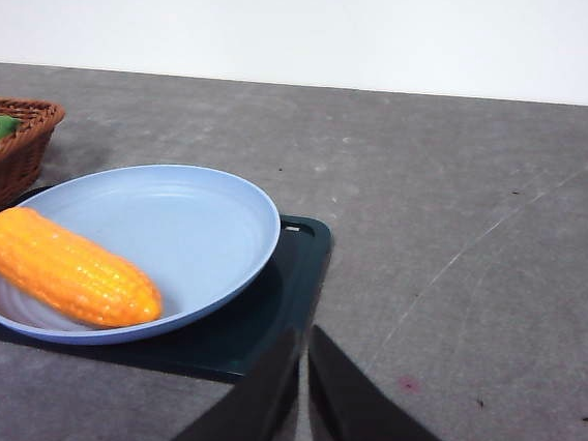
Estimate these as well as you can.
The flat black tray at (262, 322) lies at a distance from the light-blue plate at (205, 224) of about 11.4 cm.
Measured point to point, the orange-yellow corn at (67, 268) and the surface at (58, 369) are 5.6 cm apart.
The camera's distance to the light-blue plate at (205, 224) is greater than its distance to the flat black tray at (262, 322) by 8.2 cm.
